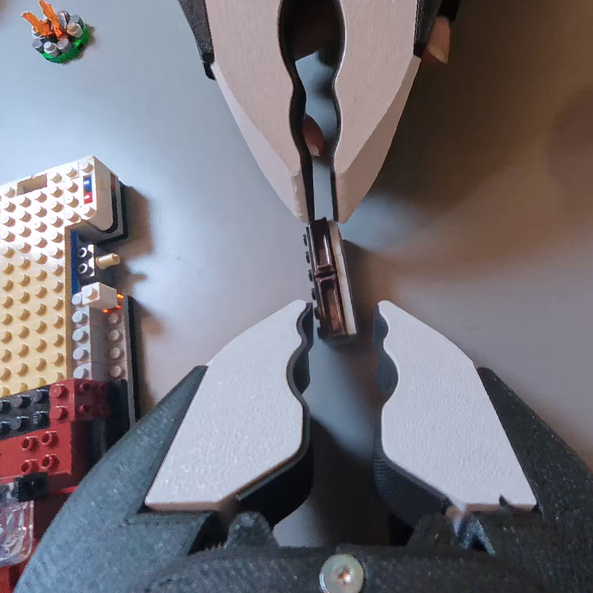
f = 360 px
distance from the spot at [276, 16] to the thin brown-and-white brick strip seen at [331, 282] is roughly 82 millimeters
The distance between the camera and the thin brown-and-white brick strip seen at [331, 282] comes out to 139 millimeters.
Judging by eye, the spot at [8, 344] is 167 millimeters from the camera.
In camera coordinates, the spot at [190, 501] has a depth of 63 millimeters.
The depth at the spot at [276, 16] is 117 millimeters.
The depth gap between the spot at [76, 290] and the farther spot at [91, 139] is 52 millimeters.
